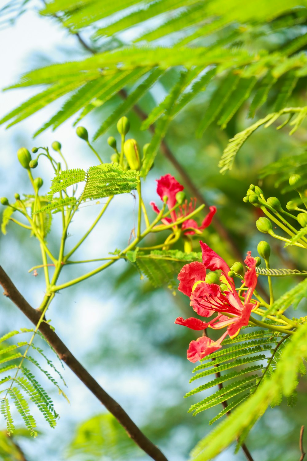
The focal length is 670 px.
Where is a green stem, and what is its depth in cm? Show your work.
Location: (89, 231)
Edges: (64, 262), (113, 196)
Size in pixels = √((113 - 64)² + (262 - 196)²) = 82 px
Real size ≈ 5.8 cm
Depth = focal length · real size / size in pixels = 670 · 5.8 / 82 = 47.4 cm
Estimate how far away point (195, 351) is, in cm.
37.9
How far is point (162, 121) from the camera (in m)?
0.344
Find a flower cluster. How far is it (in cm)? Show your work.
Location: (215, 300)
Edges: (207, 355), (220, 256)
Size in pixels = √((220 - 207)² + (355 - 256)²) = 100 px
Real size ≈ 5.6 cm
Depth = focal length · real size / size in pixels = 670 · 5.6 / 100 = 37.5 cm
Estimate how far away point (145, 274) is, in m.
0.507
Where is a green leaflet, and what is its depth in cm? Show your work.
Location: (129, 102)
Edges: (93, 138), (160, 70)
Size in pixels = √((160 - 93)² + (138 - 70)²) = 95 px
Real size ≈ 5.3 cm
Depth = focal length · real size / size in pixels = 670 · 5.3 / 95 = 37.4 cm
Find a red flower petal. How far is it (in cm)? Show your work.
Location: (203, 347)
Edges: (186, 356), (226, 334)
Size in pixels = √((226 - 186)² + (356 - 334)²) = 46 px
Real size ≈ 2.6 cm
Depth = focal length · real size / size in pixels = 670 · 2.6 / 46 = 37.9 cm
